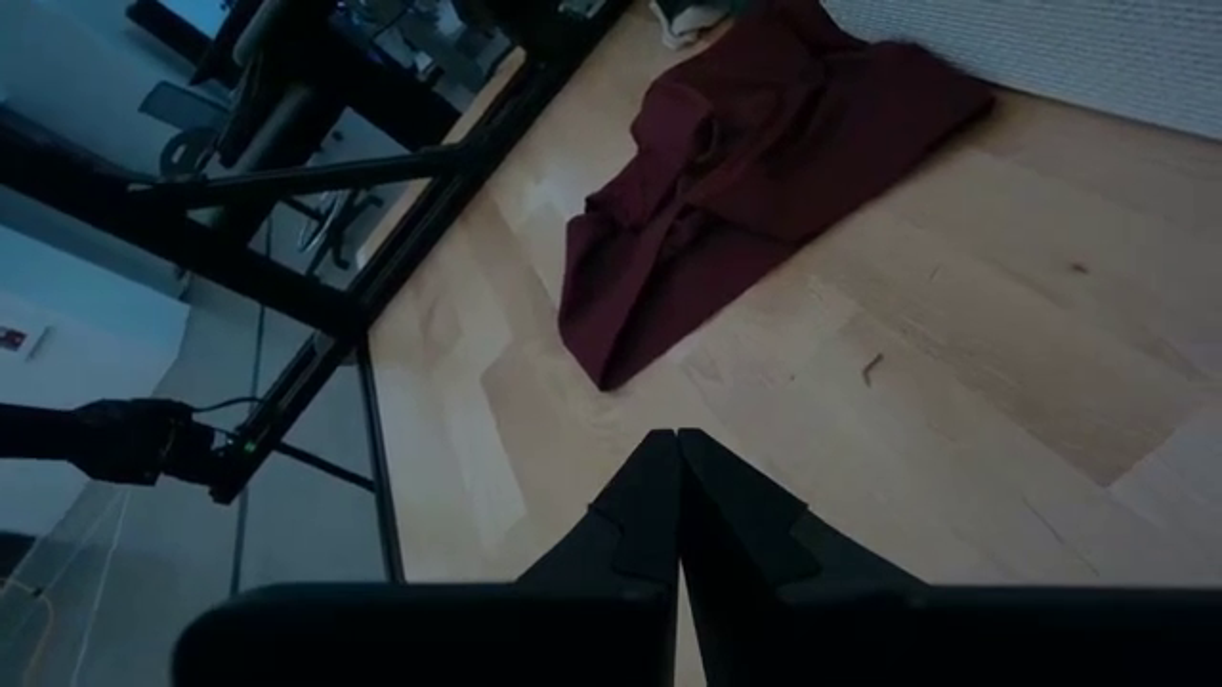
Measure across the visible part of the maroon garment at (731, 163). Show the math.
Physical size ≈ 23.4 cm
Edges: (564, 292), (890, 43)
Size in the image = √((890 - 564)² + (292 - 43)²) = 410 px
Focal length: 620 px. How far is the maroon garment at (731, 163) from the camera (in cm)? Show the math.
Depth = focal length × physical size / size in the image = 620 × 23.4 / 410 = 35.4 cm
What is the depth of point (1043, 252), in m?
0.241
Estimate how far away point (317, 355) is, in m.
0.689
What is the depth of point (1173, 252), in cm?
21.2
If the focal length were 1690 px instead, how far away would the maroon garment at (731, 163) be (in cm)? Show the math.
Depth = focal length × physical size / size in the image = 1690 × 23.4 / 410 = 96.5 cm
